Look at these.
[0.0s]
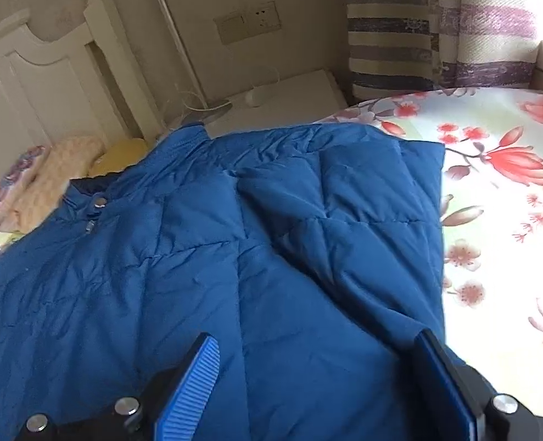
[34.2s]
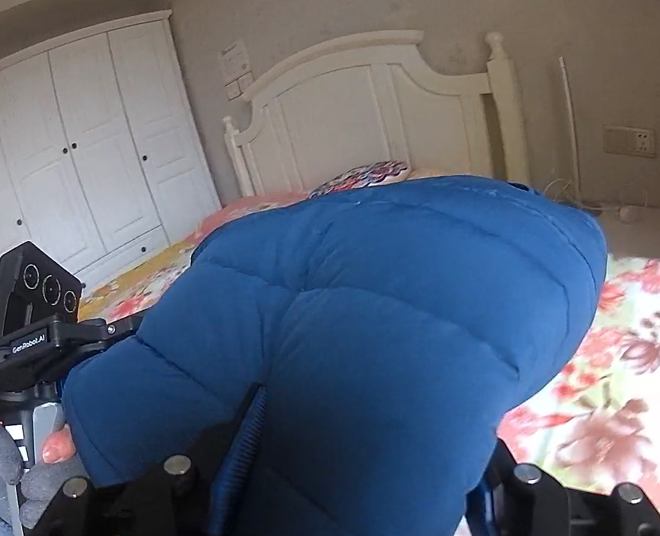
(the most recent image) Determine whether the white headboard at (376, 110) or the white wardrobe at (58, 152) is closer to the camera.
The white headboard
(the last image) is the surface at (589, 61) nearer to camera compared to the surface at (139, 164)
Yep
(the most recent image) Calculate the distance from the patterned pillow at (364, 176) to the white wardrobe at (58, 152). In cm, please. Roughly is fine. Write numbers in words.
One hundred seventy-five centimetres
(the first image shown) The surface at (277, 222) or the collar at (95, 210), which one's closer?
The surface at (277, 222)
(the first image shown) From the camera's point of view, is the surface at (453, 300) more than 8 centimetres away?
Yep
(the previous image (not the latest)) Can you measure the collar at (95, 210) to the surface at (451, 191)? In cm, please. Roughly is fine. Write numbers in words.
Twenty-nine centimetres
